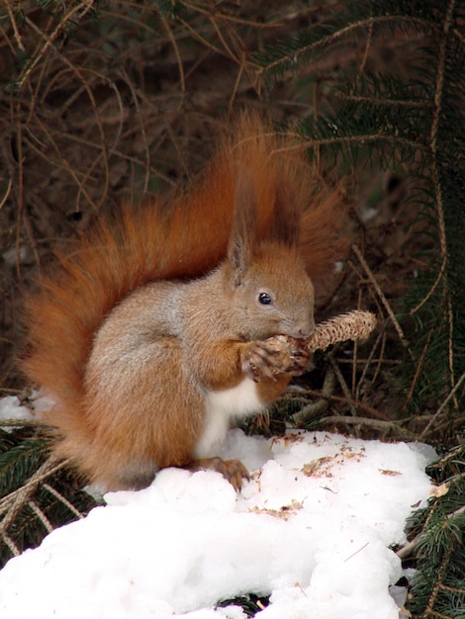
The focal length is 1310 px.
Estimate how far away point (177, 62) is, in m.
0.961
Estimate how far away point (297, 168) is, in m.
0.758
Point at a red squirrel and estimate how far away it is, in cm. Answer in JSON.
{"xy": [182, 314], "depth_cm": 74.5}
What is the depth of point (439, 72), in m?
0.742
